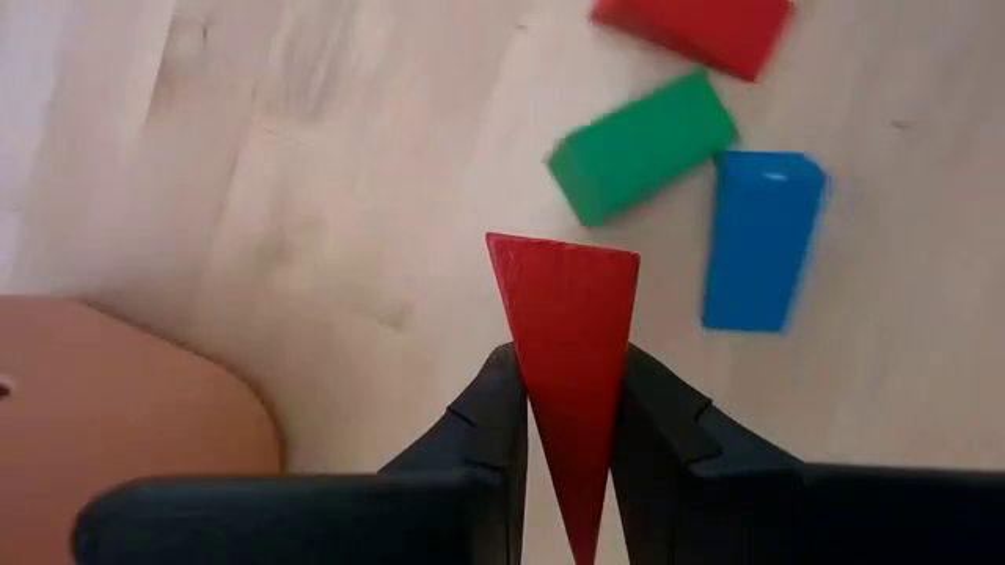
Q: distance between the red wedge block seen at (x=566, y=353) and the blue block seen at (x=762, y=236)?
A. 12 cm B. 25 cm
A

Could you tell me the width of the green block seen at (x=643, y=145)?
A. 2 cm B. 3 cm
B

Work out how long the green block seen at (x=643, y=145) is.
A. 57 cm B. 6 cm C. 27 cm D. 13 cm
B

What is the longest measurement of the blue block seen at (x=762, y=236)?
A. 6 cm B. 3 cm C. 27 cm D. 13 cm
A

